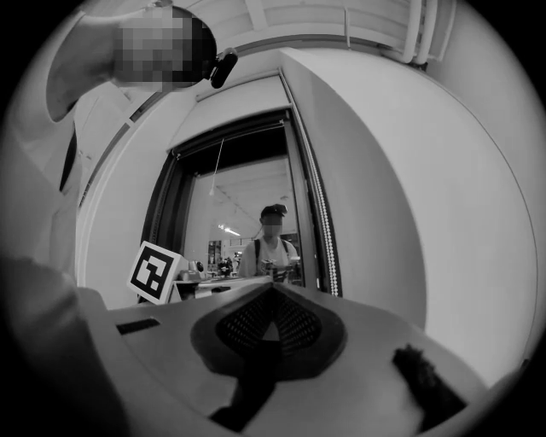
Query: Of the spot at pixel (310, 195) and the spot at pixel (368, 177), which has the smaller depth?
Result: the spot at pixel (368, 177)
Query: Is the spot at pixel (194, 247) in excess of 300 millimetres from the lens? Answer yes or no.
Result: yes
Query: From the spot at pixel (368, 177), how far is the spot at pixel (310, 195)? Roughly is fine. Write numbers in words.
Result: two hundred fifty-three millimetres
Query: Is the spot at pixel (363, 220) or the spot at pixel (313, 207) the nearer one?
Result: the spot at pixel (363, 220)
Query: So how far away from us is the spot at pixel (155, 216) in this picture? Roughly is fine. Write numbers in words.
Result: four hundred ninety-seven millimetres
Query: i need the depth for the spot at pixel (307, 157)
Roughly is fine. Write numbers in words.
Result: three hundred seventy-eight millimetres
